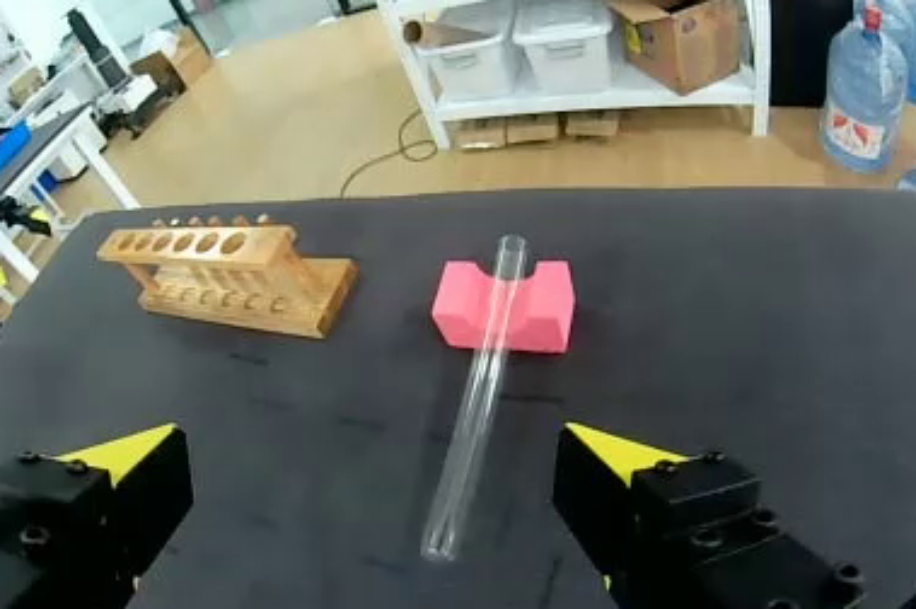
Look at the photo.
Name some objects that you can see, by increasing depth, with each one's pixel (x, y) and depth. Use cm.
- pink block: [545, 305], 27.9 cm
- wooden test tube rack: [189, 276], 47.4 cm
- white metal shelf: [632, 88], 139.8 cm
- cardboard box: [600, 122], 153.4 cm
- white plastic bin: [484, 68], 156.3 cm
- cardboard box: [525, 129], 168.3 cm
- cardboard box: [477, 134], 178.3 cm

